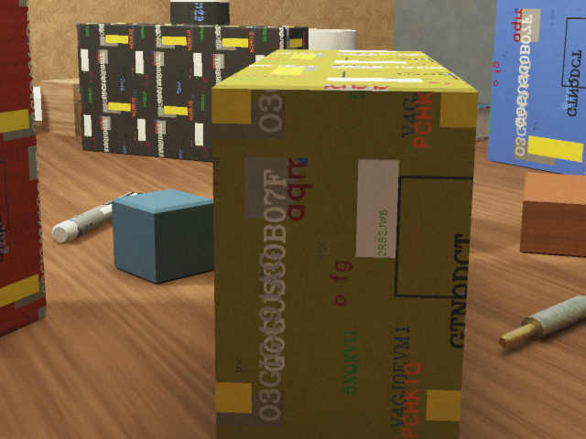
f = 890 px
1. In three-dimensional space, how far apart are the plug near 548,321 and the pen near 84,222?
23.4 centimeters
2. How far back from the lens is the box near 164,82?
65.3 centimeters
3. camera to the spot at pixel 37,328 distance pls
31.5 centimeters
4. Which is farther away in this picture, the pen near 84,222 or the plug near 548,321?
The pen
